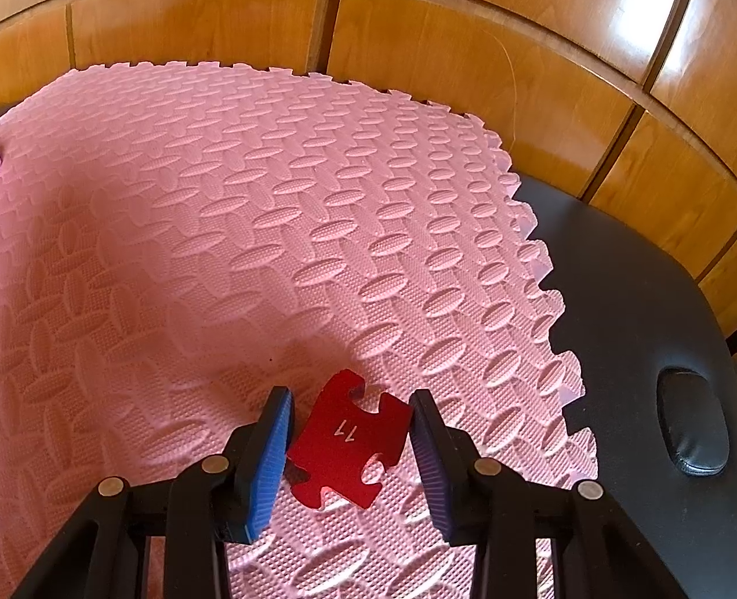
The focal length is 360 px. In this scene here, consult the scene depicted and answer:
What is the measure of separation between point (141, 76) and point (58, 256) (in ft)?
0.92

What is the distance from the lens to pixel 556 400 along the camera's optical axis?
0.504 feet

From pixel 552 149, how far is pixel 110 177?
0.46 m

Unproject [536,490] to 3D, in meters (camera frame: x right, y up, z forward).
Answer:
(0.042, -0.047, 0.071)

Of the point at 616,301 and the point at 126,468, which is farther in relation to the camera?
the point at 616,301

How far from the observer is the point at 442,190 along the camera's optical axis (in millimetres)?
236

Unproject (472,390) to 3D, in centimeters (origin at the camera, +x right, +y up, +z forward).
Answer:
(4.5, -3.9, 14.6)

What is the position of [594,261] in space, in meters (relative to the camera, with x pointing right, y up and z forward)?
(0.190, 0.032, 0.253)

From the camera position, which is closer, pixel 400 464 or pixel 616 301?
pixel 400 464

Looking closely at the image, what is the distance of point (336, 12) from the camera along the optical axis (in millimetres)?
284

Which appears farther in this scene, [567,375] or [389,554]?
[567,375]

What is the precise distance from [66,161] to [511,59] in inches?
16.84

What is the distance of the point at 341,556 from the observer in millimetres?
94

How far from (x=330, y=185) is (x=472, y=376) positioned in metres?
0.14

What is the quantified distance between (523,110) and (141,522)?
45.8 centimetres

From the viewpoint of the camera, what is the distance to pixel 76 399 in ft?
0.32

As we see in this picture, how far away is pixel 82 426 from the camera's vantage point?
94 mm

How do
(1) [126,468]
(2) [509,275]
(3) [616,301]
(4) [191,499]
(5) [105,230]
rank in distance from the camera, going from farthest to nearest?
(3) [616,301] → (2) [509,275] → (5) [105,230] → (1) [126,468] → (4) [191,499]

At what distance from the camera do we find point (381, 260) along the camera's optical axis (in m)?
0.18

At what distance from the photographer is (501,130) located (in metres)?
0.37

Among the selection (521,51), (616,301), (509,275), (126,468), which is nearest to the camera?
(126,468)

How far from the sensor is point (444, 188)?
0.24m

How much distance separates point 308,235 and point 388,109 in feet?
0.68
